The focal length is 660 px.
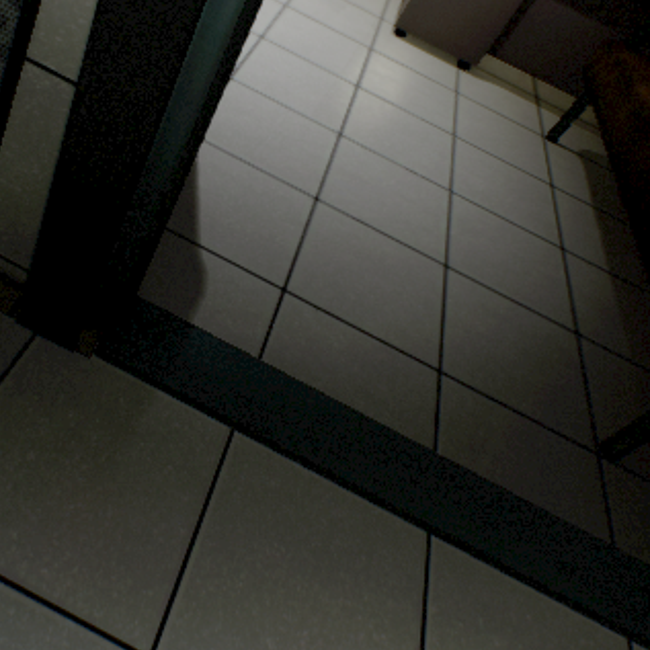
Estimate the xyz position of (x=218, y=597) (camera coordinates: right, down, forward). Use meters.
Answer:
(-0.21, 0.50, 1.31)

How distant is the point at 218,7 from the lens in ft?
2.90

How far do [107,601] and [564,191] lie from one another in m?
2.73

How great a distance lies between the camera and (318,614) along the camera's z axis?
4.56 ft

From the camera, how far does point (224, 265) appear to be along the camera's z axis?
6.07 ft

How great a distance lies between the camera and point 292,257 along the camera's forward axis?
201 cm

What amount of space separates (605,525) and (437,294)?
0.76 m

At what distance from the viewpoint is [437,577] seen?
5.19ft

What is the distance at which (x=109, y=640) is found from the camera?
1.17 m

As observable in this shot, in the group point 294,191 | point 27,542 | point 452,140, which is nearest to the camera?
point 27,542

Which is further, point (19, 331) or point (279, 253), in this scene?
point (279, 253)

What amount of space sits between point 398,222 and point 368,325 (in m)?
0.58

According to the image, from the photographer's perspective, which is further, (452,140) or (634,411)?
(452,140)

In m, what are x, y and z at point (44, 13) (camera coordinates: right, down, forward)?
(-0.45, -0.50, 0.93)

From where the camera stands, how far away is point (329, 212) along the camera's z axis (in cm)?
225

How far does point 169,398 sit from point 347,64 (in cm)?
219

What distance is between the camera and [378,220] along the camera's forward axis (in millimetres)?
2355

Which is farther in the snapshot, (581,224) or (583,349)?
(581,224)

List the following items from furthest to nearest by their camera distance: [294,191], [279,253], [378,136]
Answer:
[378,136]
[294,191]
[279,253]

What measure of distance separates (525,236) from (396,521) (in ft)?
5.02

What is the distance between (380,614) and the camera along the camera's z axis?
1459mm

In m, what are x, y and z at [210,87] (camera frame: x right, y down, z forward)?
(-0.18, -0.37, 0.97)

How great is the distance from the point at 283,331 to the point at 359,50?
2066 millimetres
